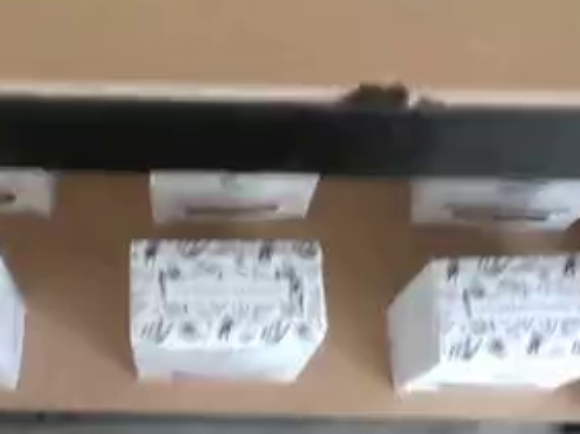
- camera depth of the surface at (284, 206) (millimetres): 981
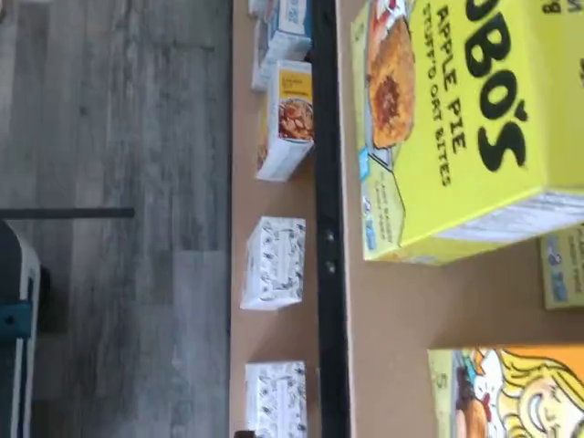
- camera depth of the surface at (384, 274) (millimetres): 320
